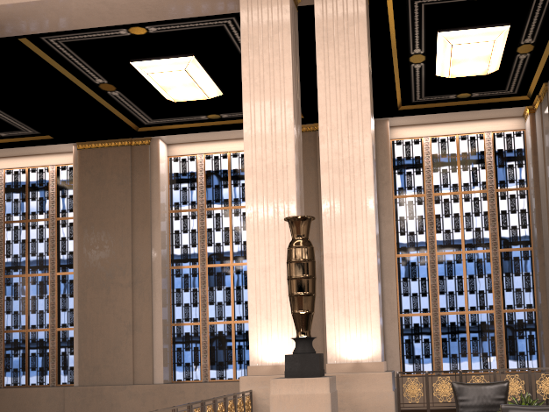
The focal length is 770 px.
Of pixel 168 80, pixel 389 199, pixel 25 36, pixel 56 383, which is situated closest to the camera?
pixel 25 36

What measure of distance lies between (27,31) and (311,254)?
6.47 meters

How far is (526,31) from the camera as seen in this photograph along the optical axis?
1323 cm

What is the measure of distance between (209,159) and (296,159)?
8159 mm

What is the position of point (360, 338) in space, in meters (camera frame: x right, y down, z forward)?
(1.10, 1.71, 9.82)

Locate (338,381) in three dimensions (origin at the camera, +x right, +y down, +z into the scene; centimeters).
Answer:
(81, 220, 950)

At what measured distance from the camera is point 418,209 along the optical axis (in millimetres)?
17355

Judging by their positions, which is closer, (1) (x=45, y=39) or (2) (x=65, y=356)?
(1) (x=45, y=39)

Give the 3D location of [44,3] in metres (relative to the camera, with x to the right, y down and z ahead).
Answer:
(-3.29, -2.88, 11.50)

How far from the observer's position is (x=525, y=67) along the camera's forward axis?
1485 centimetres

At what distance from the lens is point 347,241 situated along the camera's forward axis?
33.1ft

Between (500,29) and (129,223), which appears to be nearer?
(500,29)

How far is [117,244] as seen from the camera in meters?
17.9

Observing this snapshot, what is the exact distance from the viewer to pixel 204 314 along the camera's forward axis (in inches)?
701

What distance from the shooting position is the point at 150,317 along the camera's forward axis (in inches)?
686

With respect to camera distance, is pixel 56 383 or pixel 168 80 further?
pixel 56 383

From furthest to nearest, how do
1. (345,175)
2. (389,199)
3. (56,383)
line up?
1. (56,383)
2. (389,199)
3. (345,175)

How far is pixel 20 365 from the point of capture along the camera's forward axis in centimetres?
1846

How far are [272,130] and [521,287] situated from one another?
8.57 m

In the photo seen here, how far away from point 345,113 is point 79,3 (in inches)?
167

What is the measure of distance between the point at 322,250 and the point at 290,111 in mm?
6784

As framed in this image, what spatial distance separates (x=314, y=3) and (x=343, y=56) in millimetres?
868

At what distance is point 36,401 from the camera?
17264mm
